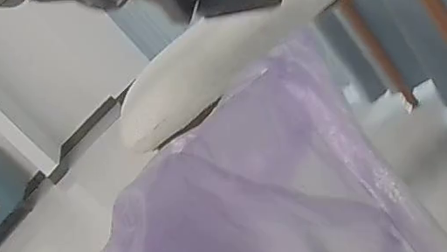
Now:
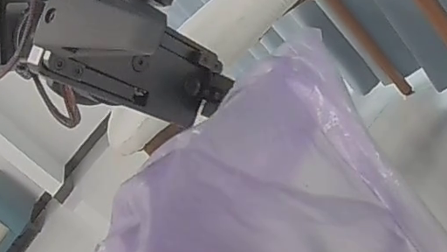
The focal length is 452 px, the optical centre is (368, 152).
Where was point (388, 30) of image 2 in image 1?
[402, 44]
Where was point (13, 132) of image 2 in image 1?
[12, 109]
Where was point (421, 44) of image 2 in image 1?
[433, 60]
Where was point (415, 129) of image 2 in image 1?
[419, 143]
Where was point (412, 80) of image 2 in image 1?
[419, 93]
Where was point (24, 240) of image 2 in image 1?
[15, 218]
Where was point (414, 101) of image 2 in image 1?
[420, 115]
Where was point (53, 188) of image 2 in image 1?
[48, 168]
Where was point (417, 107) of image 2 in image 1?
[423, 120]
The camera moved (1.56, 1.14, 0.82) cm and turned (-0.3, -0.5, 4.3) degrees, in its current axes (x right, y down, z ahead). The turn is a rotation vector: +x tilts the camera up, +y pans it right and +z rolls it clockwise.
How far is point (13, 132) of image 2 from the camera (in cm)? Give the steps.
In image 1: (12, 109)
Lens distortion: too large to triangulate
Estimated depth ≈ 288.0 cm
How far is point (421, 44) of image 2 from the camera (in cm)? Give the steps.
In image 1: (433, 60)
Lens distortion: small
Without the rotation = (433, 60) rotated by (0.3, 0.5, -4.3) degrees = (430, 53)
Shift in x = 430 - 421 = 9 px, too small to triangulate
Estimated depth ≈ 81.1 cm
